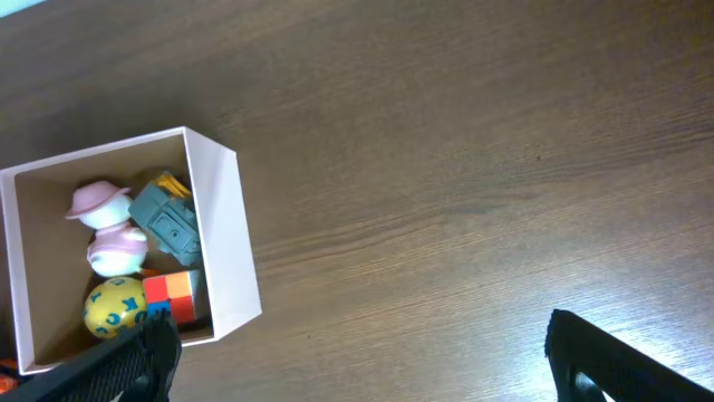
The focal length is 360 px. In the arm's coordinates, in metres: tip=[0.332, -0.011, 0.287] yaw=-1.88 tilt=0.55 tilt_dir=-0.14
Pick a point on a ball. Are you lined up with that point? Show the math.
Ball: pixel (115, 305)
Where the gripper would land: (382, 262)
Error right in the picture ≈ -0.262 m
Error up in the picture ≈ -0.042 m
Picture right, in the arm's axes = (cos(yaw), sin(yaw)) = (cos(-1.88), sin(-1.88)) = (-0.304, -0.953)
Picture up, in the arm's axes = (-sin(yaw), cos(yaw)) = (0.953, -0.304)
Move = error right * picture right + error up * picture up = -0.262 * (-0.304, -0.953) + (-0.042) * (0.953, -0.304) = (0.040, 0.262) m
Goal = tip + move = (0.332, -0.011) + (0.040, 0.262) = (0.372, 0.251) m
Distance to move = sqrt(0.040^2 + 0.262^2) = 0.265 m
Lined up (within 0.02 m)? 0.265 >= 0.02, so no
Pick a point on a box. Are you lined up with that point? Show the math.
Box: pixel (48, 239)
Where the gripper would land: (382, 262)
Error right in the picture ≈ -0.336 m
Error up in the picture ≈ 0.023 m
Picture right, in the arm's axes = (cos(yaw), sin(yaw)) = (cos(-1.88), sin(-1.88)) = (-0.304, -0.953)
Picture up, in the arm's axes = (-sin(yaw), cos(yaw)) = (0.953, -0.304)
Move = error right * picture right + error up * picture up = -0.336 * (-0.304, -0.953) + 0.023 * (0.953, -0.304) = (0.124, 0.313) m
Goal = tip + move = (0.332, -0.011) + (0.124, 0.313) = (0.456, 0.302) m
Distance to move = sqrt(0.124^2 + 0.313^2) = 0.337 m
Lined up (within 0.02 m)? 0.337 >= 0.02, so no
